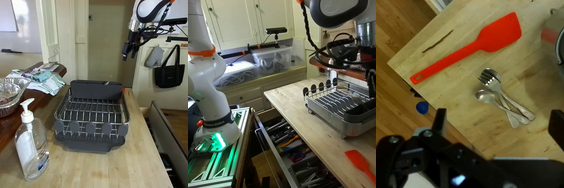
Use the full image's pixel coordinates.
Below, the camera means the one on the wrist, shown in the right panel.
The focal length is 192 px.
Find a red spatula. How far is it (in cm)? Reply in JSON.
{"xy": [498, 34], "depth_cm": 38.2}
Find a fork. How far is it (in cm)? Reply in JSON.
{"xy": [493, 84], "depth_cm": 43.5}
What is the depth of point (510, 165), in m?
0.09
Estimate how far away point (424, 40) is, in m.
0.40
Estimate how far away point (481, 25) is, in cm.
38.1
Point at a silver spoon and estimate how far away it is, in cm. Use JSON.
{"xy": [485, 96], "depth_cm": 44.4}
